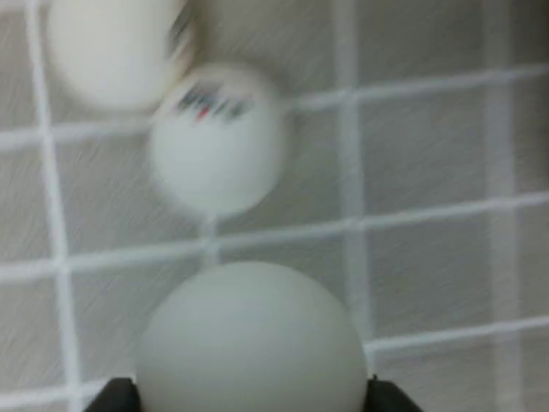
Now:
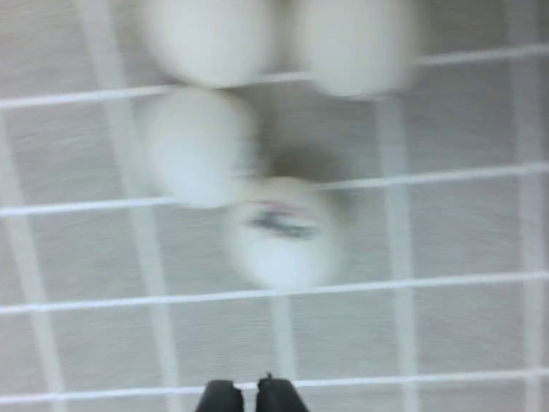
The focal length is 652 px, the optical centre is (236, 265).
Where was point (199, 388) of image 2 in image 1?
[99, 386]
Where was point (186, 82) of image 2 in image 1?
out of view
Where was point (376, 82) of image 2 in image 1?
out of view
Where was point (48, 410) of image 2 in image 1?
out of view
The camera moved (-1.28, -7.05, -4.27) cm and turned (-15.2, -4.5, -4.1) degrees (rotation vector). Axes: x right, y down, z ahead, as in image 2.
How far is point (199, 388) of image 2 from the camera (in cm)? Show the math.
Same point in image 1: (99, 386)
Lens distortion: small
Corrected for the turn = (99, 386) rotated by (15.2, 4.5, 4.1) degrees = (151, 203)
Disparity in y = 203 - 388 = -185 px
Pixels from centre = 203 - 265 = -62 px
Depth = (focal length * move down - pixels from centre * move ahead) / disparity = (652 * (-7.05) - (-62) * (-4.27)) / (-185) = (-4596.6 - 264.74) / (-185) = -4861.34 / (-185) = 26.3 cm
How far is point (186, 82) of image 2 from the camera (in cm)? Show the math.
Same point in image 1: out of view, so can't triangulate
Estimated depth ~ 22.8 cm
